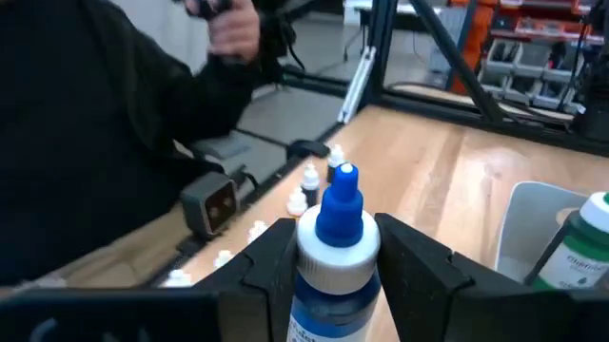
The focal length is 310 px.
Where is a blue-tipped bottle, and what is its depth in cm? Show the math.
Location: (337, 289)
Edge pixels: (299, 250), (375, 257)
Size in the image = √((375 - 299)² + (257 - 250)²) = 76 px
Real size ≈ 2.3 cm
Depth = focal length × real size / size in the image = 310 × 2.3 / 76 = 9.4 cm
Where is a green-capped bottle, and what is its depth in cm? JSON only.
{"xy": [572, 266], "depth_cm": 21.7}
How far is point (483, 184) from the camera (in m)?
0.391
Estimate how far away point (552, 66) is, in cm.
169.2
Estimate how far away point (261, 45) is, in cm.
65.8
